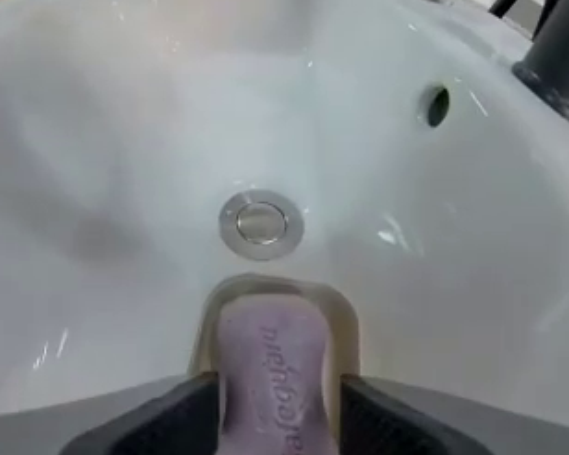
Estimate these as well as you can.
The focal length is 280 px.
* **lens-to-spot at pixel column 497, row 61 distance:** 4.7 in.
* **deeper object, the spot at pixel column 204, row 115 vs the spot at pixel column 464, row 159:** The spot at pixel column 204, row 115.
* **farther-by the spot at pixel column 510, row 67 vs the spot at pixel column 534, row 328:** 1.3 in.
